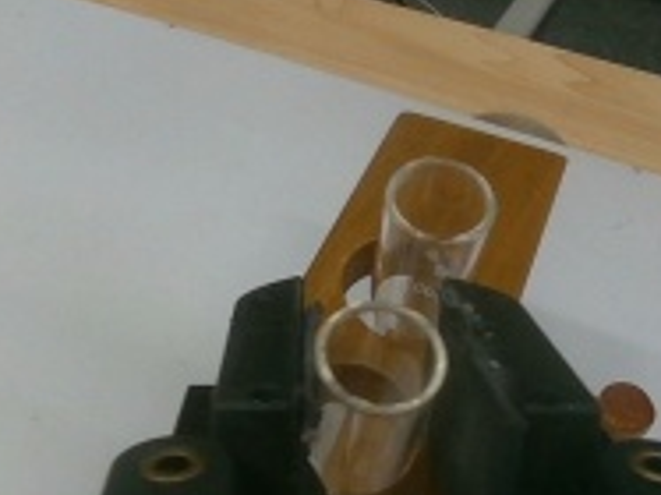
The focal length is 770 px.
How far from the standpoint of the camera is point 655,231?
264 millimetres

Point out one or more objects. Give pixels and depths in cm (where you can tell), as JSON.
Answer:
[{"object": "wooden tube rack", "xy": [510, 178], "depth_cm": 14.9}, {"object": "clear glass test tube", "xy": [372, 429]}, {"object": "small copper coin", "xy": [623, 408], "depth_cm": 13.1}]

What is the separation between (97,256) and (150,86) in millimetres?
92

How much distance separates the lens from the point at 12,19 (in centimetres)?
33.8

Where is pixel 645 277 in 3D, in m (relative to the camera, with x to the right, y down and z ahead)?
(0.100, 0.010, 0.250)

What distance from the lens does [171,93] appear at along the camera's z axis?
30.5 centimetres

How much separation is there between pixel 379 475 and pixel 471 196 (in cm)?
3.5

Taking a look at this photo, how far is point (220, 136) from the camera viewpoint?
11.40 inches

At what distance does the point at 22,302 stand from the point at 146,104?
103mm

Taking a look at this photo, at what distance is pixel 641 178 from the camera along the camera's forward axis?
283 mm

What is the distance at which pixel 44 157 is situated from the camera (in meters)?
0.277

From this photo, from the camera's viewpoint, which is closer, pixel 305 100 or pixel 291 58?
pixel 305 100

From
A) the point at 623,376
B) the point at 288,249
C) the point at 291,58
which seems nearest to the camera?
the point at 623,376

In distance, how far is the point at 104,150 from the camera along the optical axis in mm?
280

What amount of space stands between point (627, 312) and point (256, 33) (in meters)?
0.224

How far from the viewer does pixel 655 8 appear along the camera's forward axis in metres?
1.621

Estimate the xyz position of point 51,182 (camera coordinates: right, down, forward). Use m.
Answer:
(-0.098, -0.023, 0.268)

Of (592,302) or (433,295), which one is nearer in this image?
(433,295)
